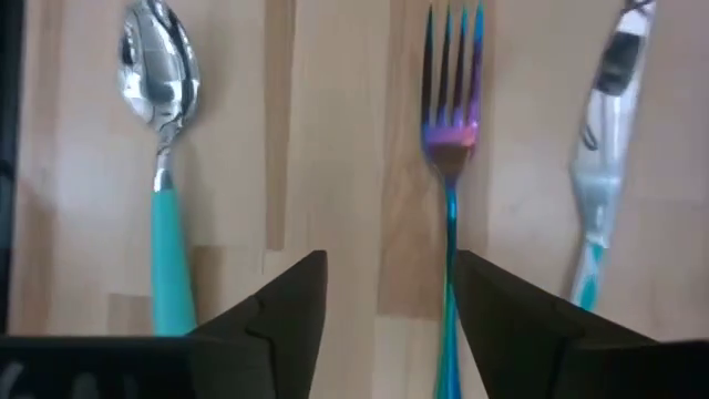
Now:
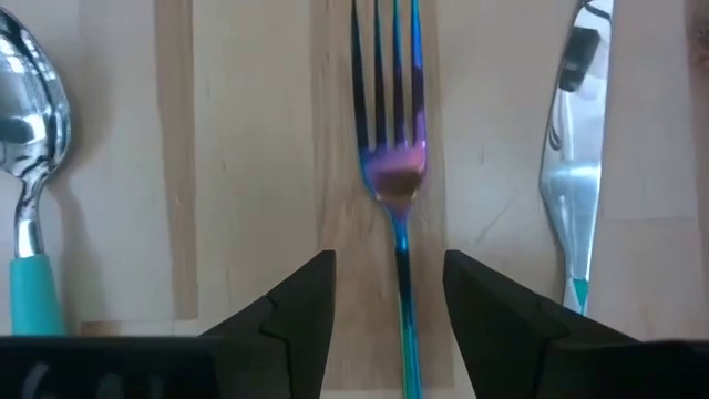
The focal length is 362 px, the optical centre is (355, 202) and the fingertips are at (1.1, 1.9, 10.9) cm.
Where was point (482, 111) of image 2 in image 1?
[527, 101]
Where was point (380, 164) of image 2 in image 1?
[438, 138]
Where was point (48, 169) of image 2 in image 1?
[181, 123]
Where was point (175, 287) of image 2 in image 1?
[268, 224]
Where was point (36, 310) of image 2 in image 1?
[166, 233]
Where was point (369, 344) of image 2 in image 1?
[416, 285]
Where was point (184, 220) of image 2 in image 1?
[278, 171]
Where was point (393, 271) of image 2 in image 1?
[443, 228]
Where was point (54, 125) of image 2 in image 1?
[188, 91]
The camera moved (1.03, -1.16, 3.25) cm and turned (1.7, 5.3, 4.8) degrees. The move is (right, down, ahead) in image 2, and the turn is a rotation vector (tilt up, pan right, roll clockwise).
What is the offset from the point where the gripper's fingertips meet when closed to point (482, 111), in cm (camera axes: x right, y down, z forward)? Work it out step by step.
In image 1: (527, 101)
Lens distortion: small
Corrected for the turn = (527, 101) rotated by (-1.7, -5.3, -4.8) degrees = (478, 104)
Parallax in y = 104 - 111 = -7 px, too small to triangulate
Depth ~ 12.7 cm
Right of the camera = (x - centre x) * depth / focal length = (482 - 355) * 12.7 / 362 = 4.5 cm
Down from the camera = (y - centre y) * depth / focal length = (111 - 202) * 12.7 / 362 = -3.2 cm
Offset = (right, down, depth) - fingertips = (4.5, -3.2, 12.7) - (1.1, 1.9, 10.9) = (3.4, -5.1, 1.8) cm
Between the fingers? no
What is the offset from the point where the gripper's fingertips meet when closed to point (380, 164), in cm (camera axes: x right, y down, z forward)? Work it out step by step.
In image 1: (438, 138)
Lens distortion: small
Corrected for the turn = (438, 138) rotated by (-1.7, -5.3, -4.8) degrees = (398, 145)
Parallax in y = 145 - 164 = -19 px
Pixels from centre = 145 - 202 = -57 px
Depth = (focal length * move down - pixels from centre * move ahead) / parallax = (362 * (-1.16) - (-57) * 3.25) / (-19) = (-419.92 - (-185.25)) / (-19) = -234.67 / (-19) = 12.4 cm
Right of the camera = (x - centre x) * depth / focal length = (380 - 355) * 12.4 / 362 = 0.9 cm
Down from the camera = (y - centre y) * depth / focal length = (164 - 202) * 12.4 / 362 = -1.3 cm
Offset = (right, down, depth) - fingertips = (0.9, -1.3, 12.4) - (1.1, 1.9, 10.9) = (-0.2, -3.2, 1.5) cm
Between the fingers? no
